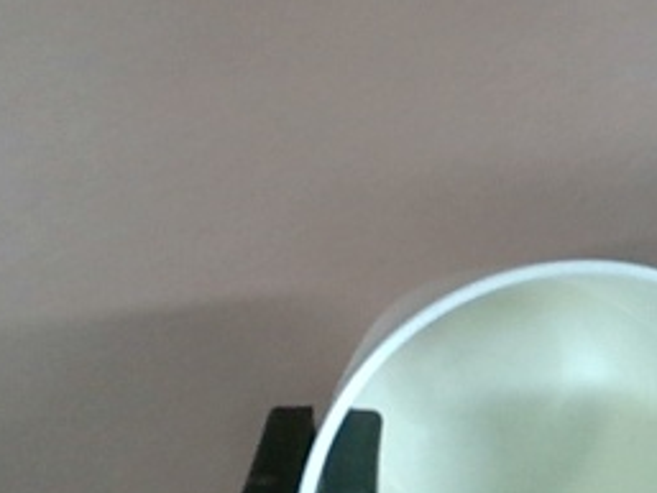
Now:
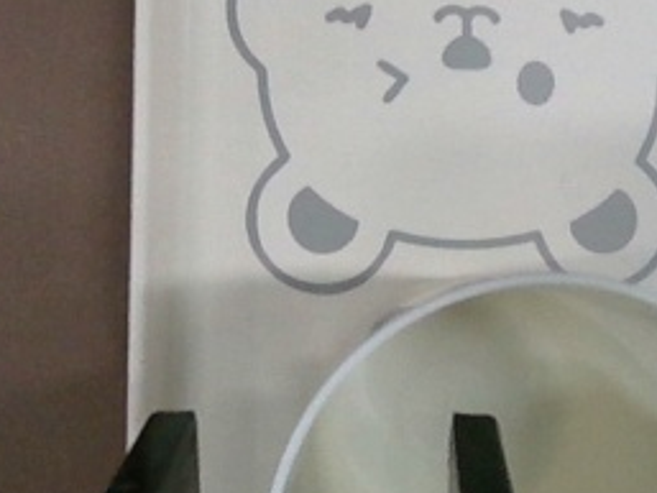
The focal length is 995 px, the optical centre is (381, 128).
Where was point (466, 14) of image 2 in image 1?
out of view
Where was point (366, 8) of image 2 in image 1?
out of view
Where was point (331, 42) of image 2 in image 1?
out of view
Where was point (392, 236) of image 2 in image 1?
out of view
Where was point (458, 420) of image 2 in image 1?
on the gripper
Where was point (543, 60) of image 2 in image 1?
out of view
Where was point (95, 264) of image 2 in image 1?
out of view
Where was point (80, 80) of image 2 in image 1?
out of view
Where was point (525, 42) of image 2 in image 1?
out of view
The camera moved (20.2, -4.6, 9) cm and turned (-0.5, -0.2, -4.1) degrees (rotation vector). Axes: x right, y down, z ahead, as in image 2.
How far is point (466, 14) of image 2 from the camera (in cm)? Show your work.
Same point in image 1: out of view, so can't triangulate
Depth ≈ 21.9 cm
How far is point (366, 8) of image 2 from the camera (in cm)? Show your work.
Same point in image 1: out of view, so can't triangulate
Depth ≈ 21.7 cm
